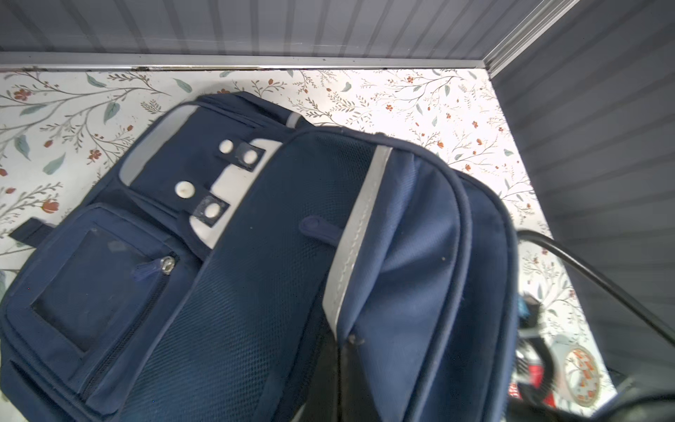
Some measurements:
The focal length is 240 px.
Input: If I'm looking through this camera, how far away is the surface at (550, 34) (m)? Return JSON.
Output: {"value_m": 0.51}
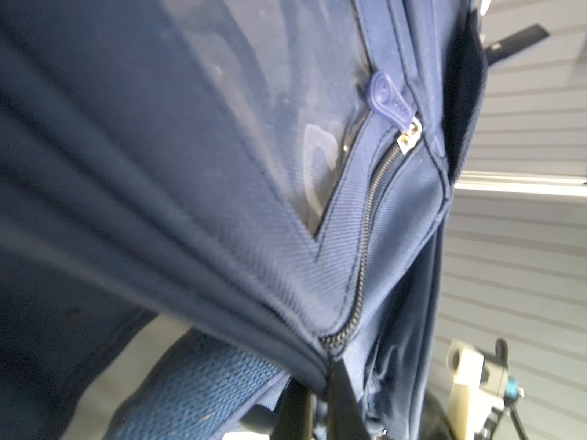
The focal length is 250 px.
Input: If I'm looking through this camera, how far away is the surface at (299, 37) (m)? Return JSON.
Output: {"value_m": 0.06}
